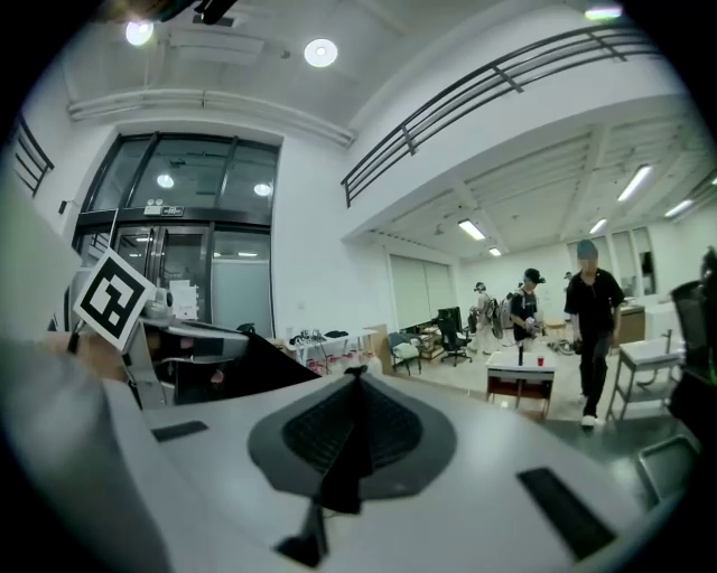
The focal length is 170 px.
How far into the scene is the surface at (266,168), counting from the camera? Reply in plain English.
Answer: Measured from the camera, the surface at (266,168) is 8.4 ft away.
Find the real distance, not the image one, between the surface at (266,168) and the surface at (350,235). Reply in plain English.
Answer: A straight line from the surface at (266,168) to the surface at (350,235) would be 7.0 ft long.
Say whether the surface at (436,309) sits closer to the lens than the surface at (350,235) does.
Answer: No.
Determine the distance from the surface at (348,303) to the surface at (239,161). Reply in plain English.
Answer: The segment joining the surface at (348,303) and the surface at (239,161) has a length of 10.9 ft.
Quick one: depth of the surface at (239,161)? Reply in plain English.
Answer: The estimated depth of the surface at (239,161) from the camera is 7.4 ft.
